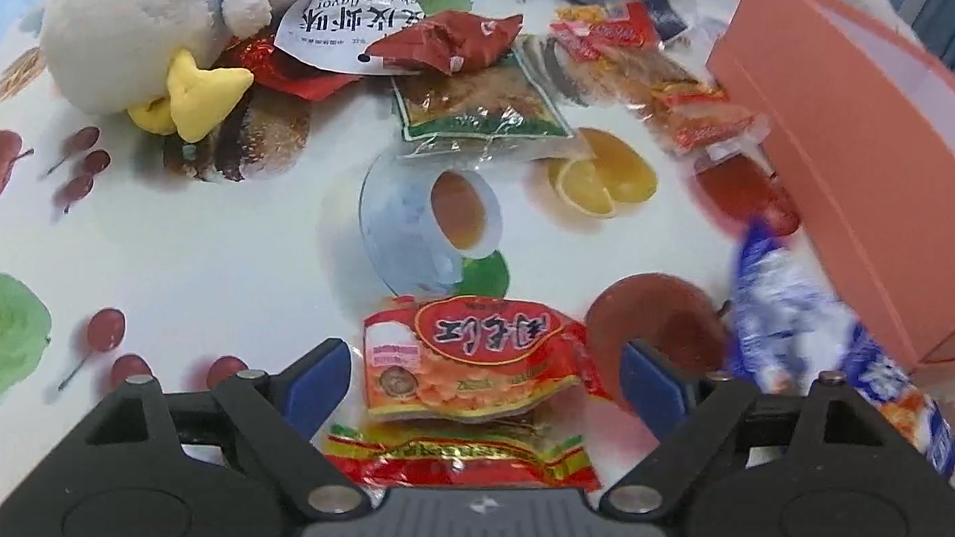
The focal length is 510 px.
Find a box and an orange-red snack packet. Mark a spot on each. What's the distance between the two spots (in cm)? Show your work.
Box: at (909, 187), depth ≈ 21.0 cm
Orange-red snack packet: at (466, 359), depth ≈ 17.2 cm
Difference across the image ≈ 25.2 cm
Depth difference = 21.0 − 17.2 = 3.8 cm
Distance = √(difference across the image² + depth difference²) = √(25.2² + 3.8²) = 25.5 cm
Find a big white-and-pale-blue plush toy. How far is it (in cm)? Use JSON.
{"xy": [148, 5], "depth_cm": 17.7}
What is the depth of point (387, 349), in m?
0.166
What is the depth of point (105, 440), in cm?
6.7
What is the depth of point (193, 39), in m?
0.206
